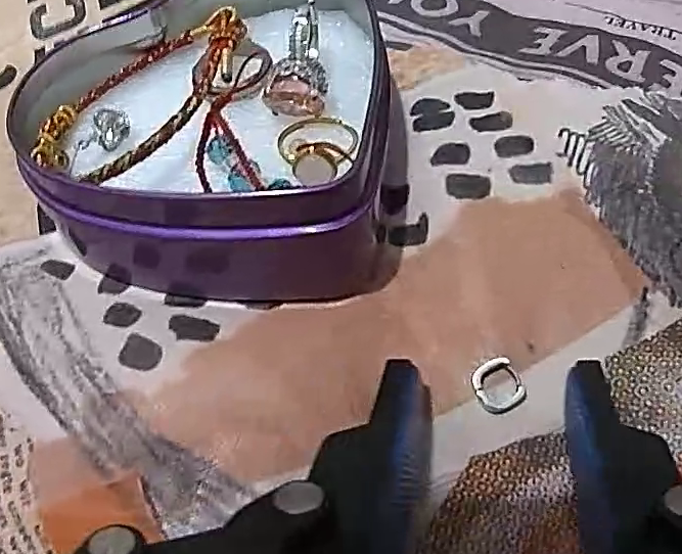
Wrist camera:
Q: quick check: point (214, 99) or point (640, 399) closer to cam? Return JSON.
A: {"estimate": "point (640, 399)"}
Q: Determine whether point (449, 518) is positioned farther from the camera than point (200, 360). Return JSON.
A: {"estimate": false}
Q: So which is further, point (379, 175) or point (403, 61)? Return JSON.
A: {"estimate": "point (403, 61)"}
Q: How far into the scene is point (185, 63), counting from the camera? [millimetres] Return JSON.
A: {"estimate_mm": 157}
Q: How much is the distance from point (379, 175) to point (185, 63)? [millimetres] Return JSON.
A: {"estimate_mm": 68}
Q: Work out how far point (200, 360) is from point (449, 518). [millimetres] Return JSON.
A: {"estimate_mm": 60}
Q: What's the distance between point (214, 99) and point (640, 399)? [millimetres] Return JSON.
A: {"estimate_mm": 117}
